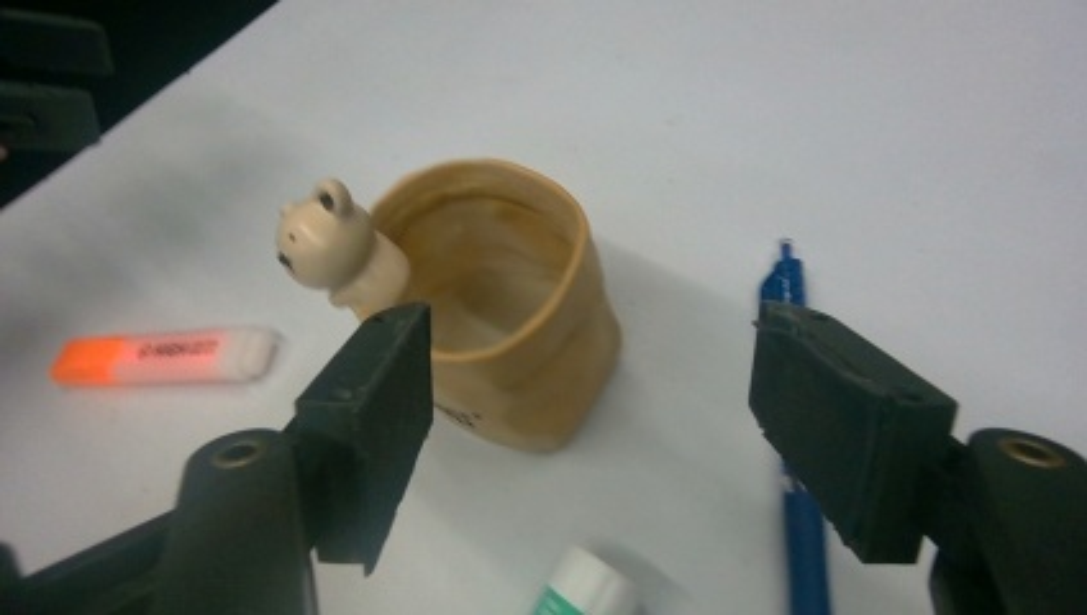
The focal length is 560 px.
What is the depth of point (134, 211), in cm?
35.3
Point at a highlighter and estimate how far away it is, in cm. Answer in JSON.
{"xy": [208, 354], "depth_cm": 24.9}
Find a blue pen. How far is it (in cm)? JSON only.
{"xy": [783, 285], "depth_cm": 20.2}
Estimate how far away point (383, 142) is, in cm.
32.4
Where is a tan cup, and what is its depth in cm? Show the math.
Position in the image: (485, 224)
Endpoints: (459, 163), (558, 446)
Apparent size = sqrt((558 - 459)^2 + (446 - 163)^2) = 300 px
Real size: about 9.9 cm
Distance = focal length * real size / apparent size = 560 * 9.9 / 300 = 18.5 cm
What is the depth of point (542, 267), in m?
0.207
